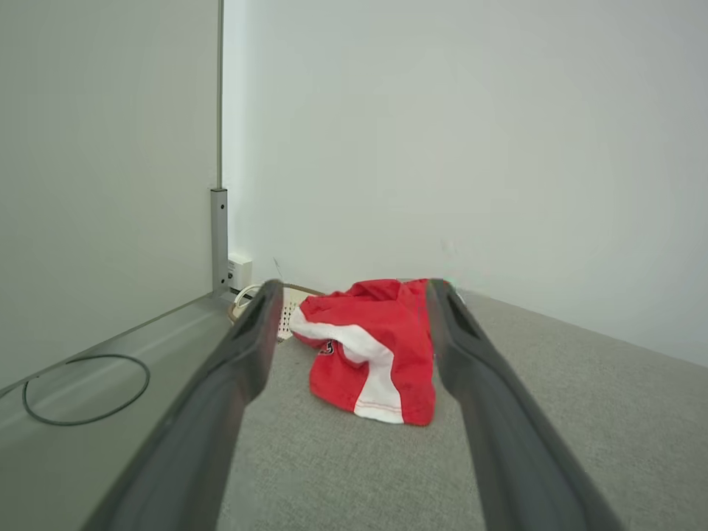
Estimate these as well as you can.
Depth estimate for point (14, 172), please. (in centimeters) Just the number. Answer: 53.4
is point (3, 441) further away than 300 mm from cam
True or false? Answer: true
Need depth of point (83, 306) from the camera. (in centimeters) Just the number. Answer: 69.5
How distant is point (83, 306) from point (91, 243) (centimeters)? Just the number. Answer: 12.9
